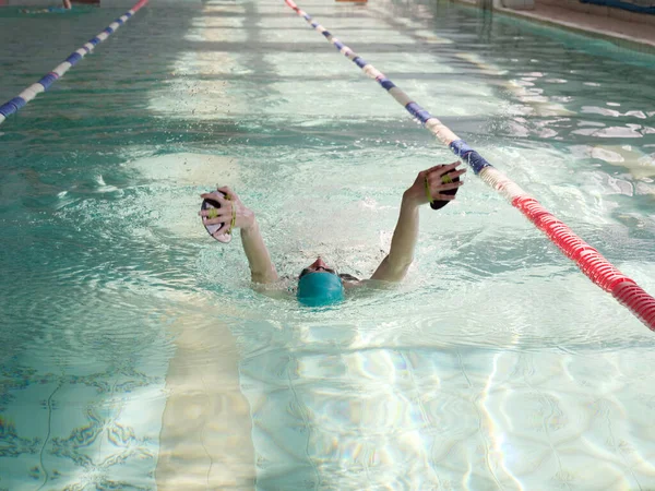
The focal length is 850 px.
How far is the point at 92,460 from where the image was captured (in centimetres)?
207

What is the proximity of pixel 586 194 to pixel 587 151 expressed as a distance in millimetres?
977

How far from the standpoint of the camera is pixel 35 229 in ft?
12.7

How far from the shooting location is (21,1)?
1608 centimetres

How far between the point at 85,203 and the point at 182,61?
5.26 meters

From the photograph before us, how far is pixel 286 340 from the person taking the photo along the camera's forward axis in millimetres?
2768

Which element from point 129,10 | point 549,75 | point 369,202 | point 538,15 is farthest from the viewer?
point 129,10

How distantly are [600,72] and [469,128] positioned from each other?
2.97 metres

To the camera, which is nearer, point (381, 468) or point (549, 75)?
point (381, 468)

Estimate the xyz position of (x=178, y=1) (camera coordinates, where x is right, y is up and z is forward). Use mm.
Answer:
(-3063, 5016, 17484)

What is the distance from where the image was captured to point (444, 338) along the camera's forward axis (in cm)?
277

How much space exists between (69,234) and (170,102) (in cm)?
331

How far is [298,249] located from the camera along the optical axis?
12.4 ft

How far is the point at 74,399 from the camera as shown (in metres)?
2.37

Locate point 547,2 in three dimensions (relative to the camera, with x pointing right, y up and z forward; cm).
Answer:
(395, 437, 1529)

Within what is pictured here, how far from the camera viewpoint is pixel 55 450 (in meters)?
2.12

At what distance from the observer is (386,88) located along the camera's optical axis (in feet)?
23.1

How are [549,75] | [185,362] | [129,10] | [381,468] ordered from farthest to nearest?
[129,10] → [549,75] → [185,362] → [381,468]

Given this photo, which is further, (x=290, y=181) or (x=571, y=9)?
(x=571, y=9)

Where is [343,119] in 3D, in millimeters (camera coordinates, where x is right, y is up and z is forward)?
(117, 931, 6281)

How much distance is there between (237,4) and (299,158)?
1275cm

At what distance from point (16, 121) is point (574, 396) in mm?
4839

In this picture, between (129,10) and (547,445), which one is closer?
(547,445)
